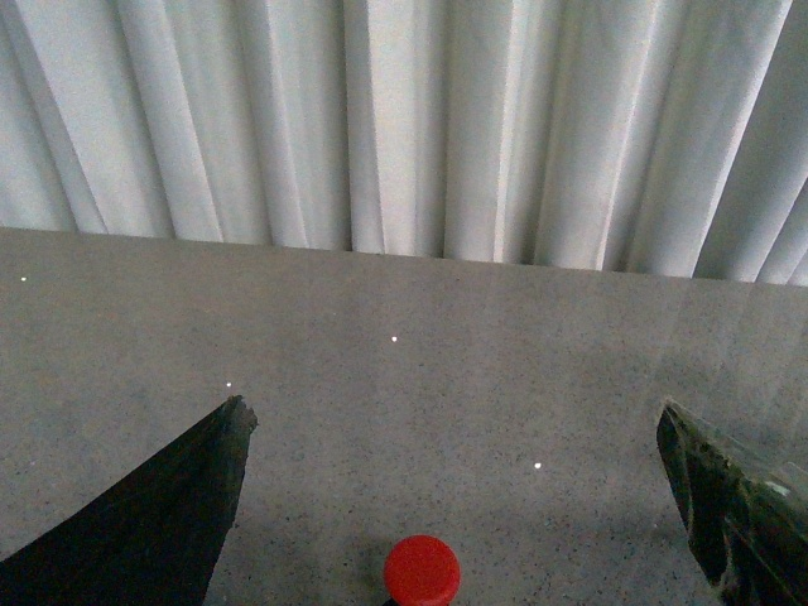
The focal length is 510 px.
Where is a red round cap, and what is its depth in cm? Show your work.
Position in the image: (422, 567)
Endpoints: (384, 570), (460, 570)
Size in pixels = 460 - 384 = 76 px
Actual size ~ 3.8 cm
Distance from the camera = focal length * actual size / size in pixels = 510 * 3.8 / 76 = 25.5 cm
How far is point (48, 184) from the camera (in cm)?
73.4
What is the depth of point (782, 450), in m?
0.410
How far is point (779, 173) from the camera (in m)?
0.591
